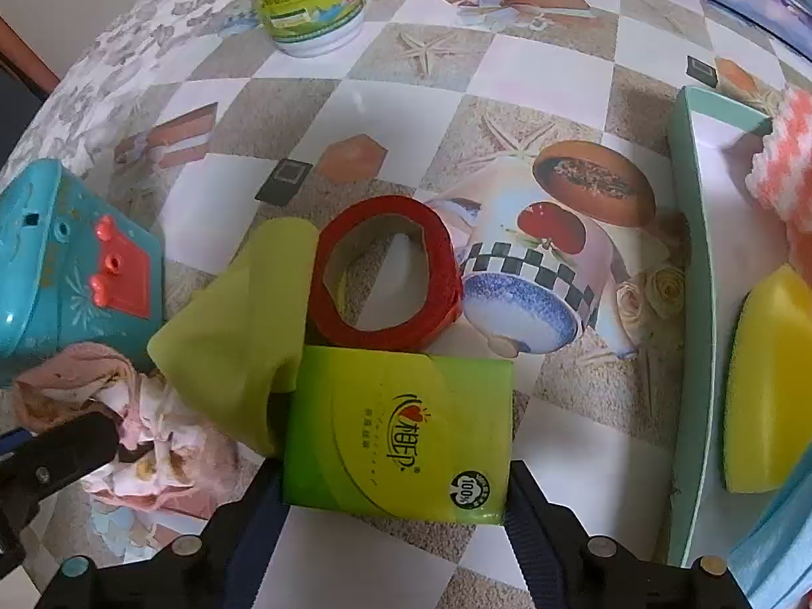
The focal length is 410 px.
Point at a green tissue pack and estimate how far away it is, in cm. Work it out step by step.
Location: (388, 433)
Endpoints: (287, 427), (510, 443)
Apparent size = sqrt((510 - 287)^2 + (443 - 427)^2) = 224 px
Physical size: about 6.2 cm
Distance from the camera = focal length * physical size / apparent size = 410 * 6.2 / 224 = 11.3 cm
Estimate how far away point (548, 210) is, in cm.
14.1
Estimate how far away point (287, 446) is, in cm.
10.9
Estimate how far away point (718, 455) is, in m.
0.106
